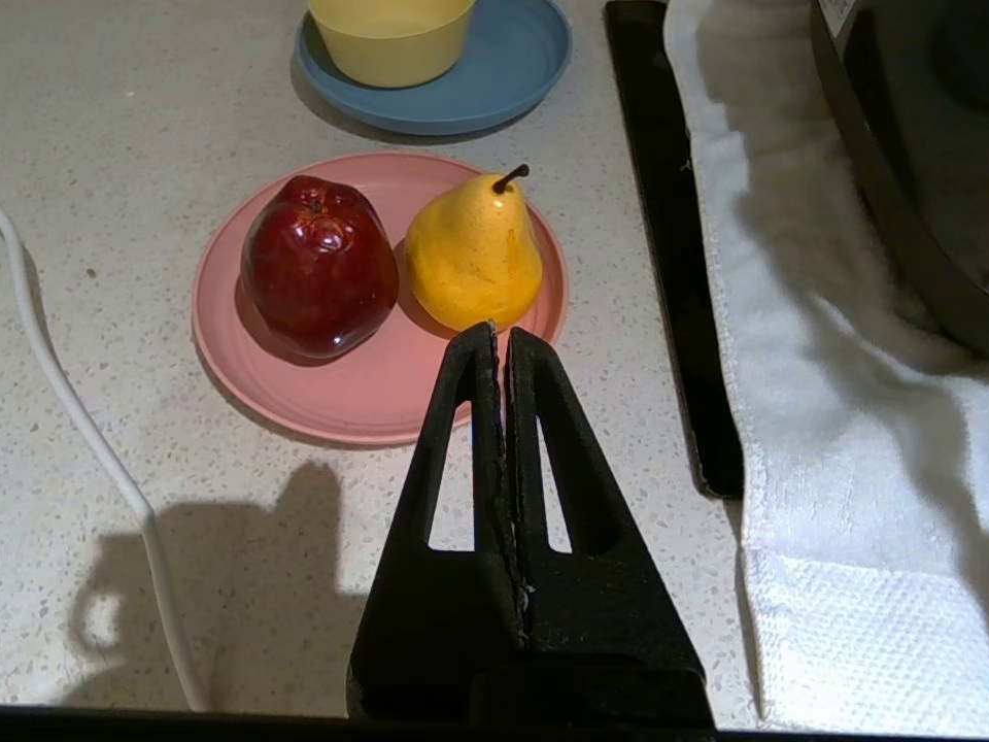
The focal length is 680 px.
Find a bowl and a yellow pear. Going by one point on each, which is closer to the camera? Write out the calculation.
Bowl: pixel (396, 39), depth ≈ 44.2 cm
Yellow pear: pixel (473, 254), depth ≈ 31.4 cm
Comparison: 31.4 < 44.2
Closer: yellow pear
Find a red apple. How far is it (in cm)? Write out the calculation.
Pixel: (317, 254)
Edges: (262, 209), (379, 326)
Size in the image = √((379 - 262)² + (326 - 209)²) = 165 px
True size ≈ 7.5 cm
Distance = focal length · true size / size in the image = 680 · 7.5 / 165 = 30.9 cm
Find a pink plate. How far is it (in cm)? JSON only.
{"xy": [354, 400], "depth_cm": 34.1}
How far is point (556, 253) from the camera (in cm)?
38.5
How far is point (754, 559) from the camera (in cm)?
30.1
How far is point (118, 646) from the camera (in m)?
0.28
